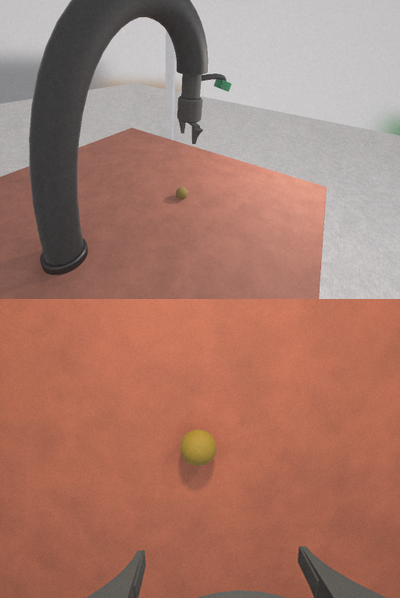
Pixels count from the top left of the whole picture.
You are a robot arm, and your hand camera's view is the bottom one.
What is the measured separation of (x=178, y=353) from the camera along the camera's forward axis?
0.32 metres

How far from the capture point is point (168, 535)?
389 mm

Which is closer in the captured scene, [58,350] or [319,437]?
[58,350]

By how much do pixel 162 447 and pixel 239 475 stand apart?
0.09 m

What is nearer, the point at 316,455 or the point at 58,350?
the point at 58,350

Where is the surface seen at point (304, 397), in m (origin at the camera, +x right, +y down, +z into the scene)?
(0.113, -0.055, 0.339)

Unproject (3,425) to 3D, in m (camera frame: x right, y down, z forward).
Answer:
(-0.217, -0.025, 0.346)

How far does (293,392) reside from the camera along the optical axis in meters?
0.34

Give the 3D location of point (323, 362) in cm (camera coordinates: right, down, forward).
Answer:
(12.9, -9.0, 32.8)

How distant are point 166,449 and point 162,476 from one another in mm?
34

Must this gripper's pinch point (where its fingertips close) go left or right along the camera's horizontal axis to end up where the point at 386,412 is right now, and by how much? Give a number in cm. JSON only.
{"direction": "right", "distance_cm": 19.4}

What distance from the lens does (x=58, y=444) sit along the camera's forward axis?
35.3 centimetres

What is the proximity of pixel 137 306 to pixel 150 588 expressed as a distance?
1.127 ft

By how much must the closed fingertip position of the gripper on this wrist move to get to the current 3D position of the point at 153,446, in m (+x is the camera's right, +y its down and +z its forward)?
(-0.063, -0.054, 0.204)

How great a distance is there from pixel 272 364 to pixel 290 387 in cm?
3.1

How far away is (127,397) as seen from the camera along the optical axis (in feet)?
1.11

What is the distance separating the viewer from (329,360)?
32.7cm

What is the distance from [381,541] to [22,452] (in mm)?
446

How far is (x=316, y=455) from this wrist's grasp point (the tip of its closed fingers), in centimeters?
24.6

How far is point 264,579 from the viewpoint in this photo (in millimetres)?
410

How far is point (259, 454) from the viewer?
0.36m

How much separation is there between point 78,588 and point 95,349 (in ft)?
1.00

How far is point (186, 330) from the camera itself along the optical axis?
31.8cm
